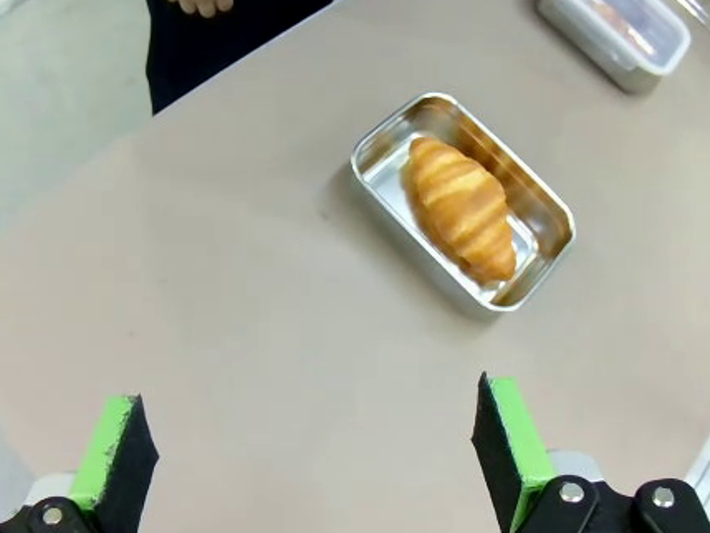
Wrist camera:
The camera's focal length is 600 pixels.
Input: Which is at less depth: point (225, 179) or the lidded tin located at (614, 10)? Use a full sentence.
Output: When point (225, 179) and the lidded tin located at (614, 10) are compared by distance to the camera, the closer is point (225, 179).
Input: Which is at less depth: point (581, 181) or point (143, 300)? Use a full sentence.
Output: When point (581, 181) and point (143, 300) are compared by distance to the camera, the closer is point (143, 300).
Input: Which is at less depth: point (199, 278) or point (664, 133)? Use a full sentence.
Output: When point (199, 278) and point (664, 133) are compared by distance to the camera, the closer is point (199, 278).
